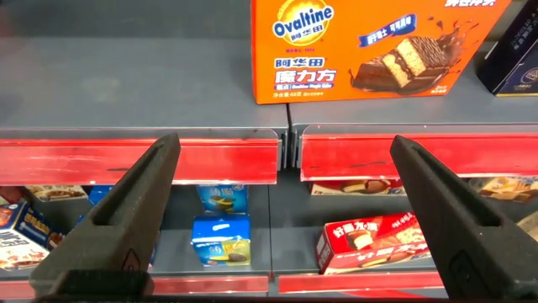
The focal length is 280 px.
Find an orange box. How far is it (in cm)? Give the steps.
Position in the image: (361, 50)
Edge pixels: (252, 52), (474, 52)
Size in the image = 474 - 252 = 222 px
Actual size ~ 17.5 cm
Distance = focal length * actual size / size in the image = 280 * 17.5 / 222 = 22.1 cm
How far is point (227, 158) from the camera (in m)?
0.224
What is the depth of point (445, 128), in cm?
22.6
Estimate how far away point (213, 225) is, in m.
0.457
